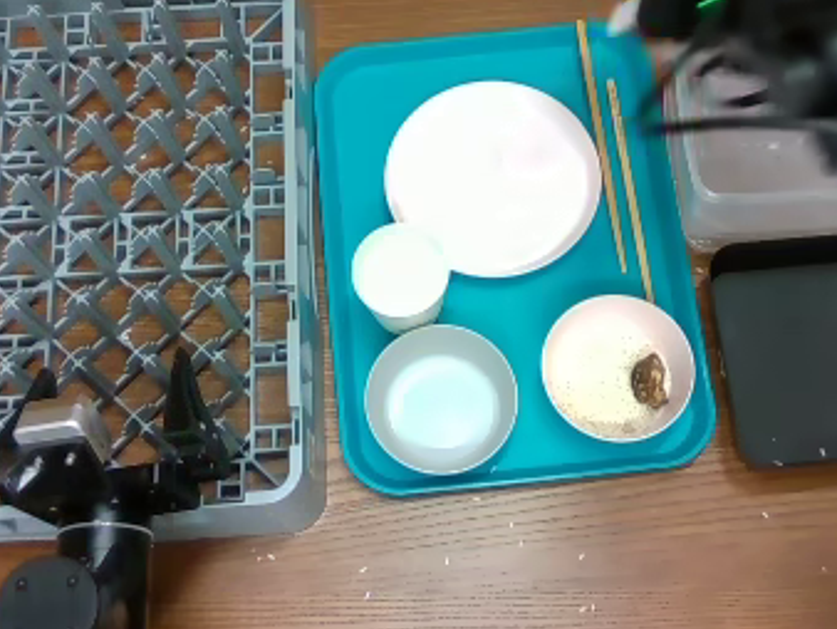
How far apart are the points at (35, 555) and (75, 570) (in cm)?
2.4
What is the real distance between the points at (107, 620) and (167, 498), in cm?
11.5
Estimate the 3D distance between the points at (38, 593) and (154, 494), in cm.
11.9
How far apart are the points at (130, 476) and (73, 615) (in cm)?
11.3
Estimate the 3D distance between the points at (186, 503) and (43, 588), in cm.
14.1
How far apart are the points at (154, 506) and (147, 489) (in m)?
0.036
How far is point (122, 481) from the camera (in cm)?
69.0
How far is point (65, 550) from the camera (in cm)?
60.9
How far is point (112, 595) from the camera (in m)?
0.626
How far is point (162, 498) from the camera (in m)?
0.717
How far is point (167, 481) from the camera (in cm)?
69.6
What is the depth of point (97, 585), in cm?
60.0
